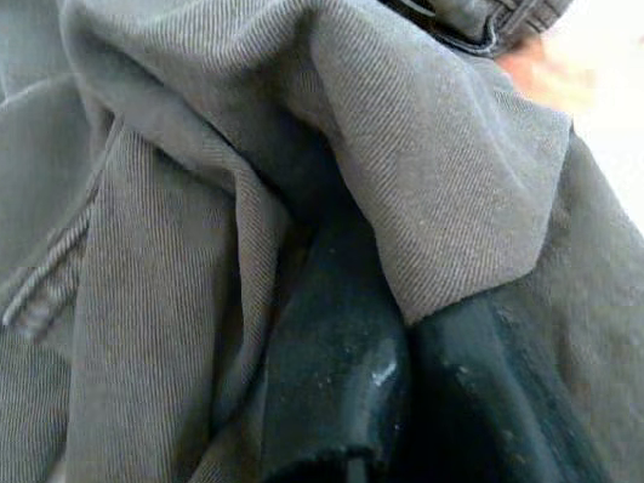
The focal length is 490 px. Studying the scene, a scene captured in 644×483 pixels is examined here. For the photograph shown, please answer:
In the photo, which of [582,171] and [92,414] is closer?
[92,414]

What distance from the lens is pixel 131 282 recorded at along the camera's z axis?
0.07 m

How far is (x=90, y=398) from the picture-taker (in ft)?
0.22

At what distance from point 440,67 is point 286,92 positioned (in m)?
0.02

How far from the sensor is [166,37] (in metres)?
0.06

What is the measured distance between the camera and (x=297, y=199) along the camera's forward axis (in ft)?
0.26

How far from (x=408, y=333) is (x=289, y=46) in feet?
0.13

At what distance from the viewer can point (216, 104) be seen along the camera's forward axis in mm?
67

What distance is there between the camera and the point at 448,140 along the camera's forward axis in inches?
2.41

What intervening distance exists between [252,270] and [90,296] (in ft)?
0.08

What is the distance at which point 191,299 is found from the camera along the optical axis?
0.07 metres

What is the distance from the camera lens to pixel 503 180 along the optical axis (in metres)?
0.06

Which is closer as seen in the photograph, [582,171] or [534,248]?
[534,248]

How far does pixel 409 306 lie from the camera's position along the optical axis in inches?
2.23

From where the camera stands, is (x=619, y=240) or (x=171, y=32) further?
(x=619, y=240)

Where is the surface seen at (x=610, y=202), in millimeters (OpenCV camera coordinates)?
(54, -8, 91)

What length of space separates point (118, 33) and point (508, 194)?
59 mm

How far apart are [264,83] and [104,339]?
0.140ft

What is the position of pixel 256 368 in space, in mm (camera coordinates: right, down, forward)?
(-10, 19, 74)

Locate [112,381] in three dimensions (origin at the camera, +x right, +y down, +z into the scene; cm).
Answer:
(-3.0, 2.0, 6.6)
